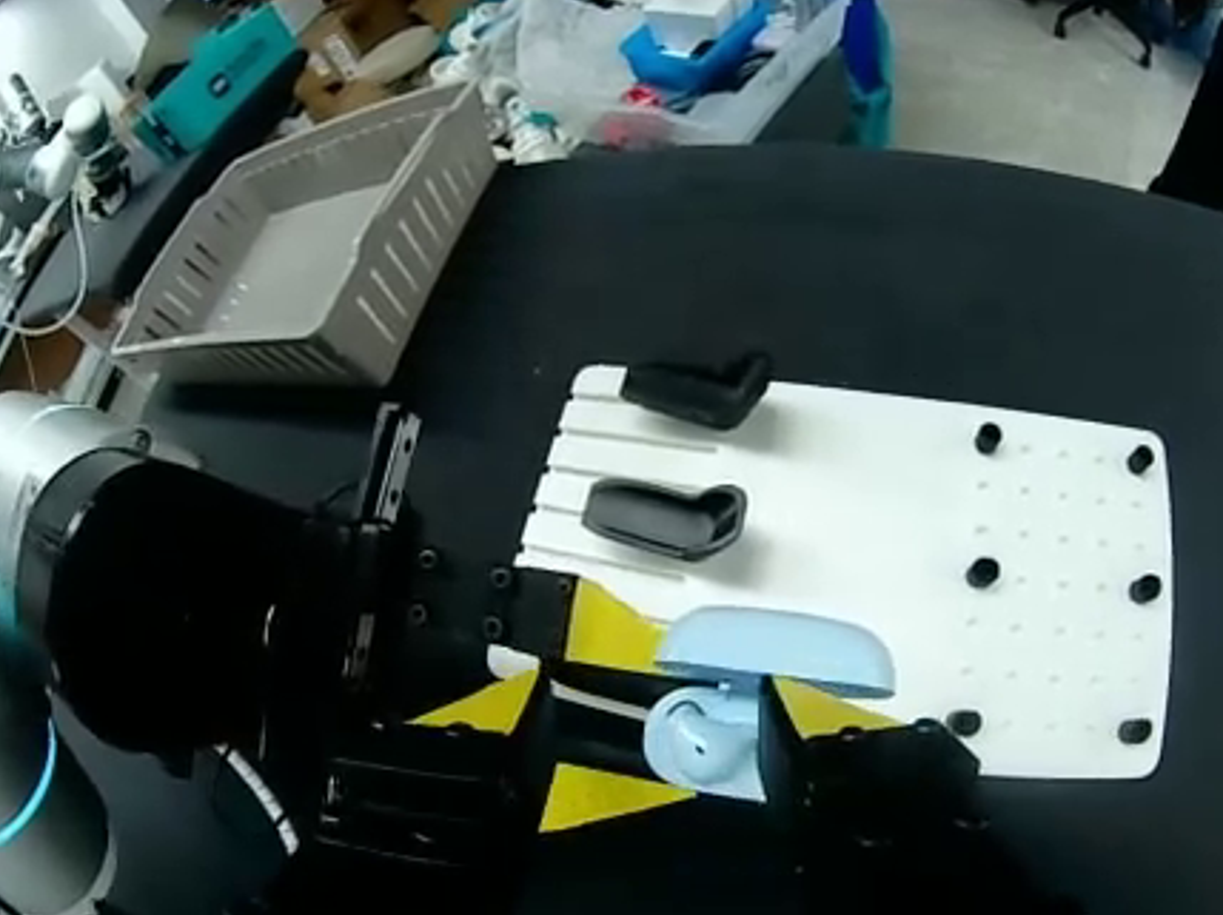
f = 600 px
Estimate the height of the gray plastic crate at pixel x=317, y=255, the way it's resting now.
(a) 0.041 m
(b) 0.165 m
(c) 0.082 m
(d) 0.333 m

c

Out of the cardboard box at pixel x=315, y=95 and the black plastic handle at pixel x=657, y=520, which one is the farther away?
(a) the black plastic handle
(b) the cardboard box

b

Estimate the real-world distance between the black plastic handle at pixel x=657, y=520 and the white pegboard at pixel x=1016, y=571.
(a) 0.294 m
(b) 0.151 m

b

